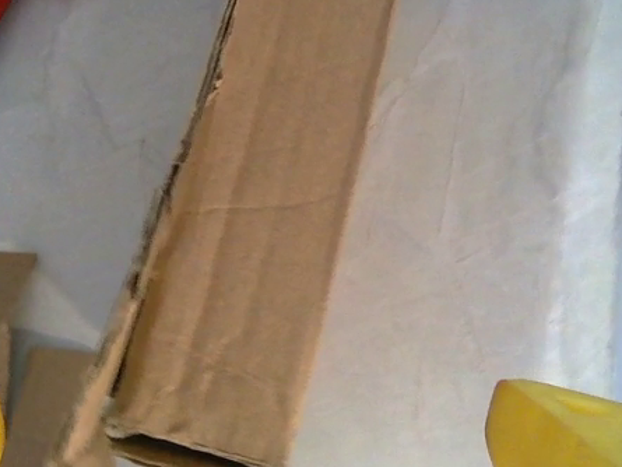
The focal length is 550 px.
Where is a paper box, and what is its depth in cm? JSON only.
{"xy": [274, 190], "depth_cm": 15.7}
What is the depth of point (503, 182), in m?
0.31
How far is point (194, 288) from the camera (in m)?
0.15
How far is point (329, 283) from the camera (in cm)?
15.2
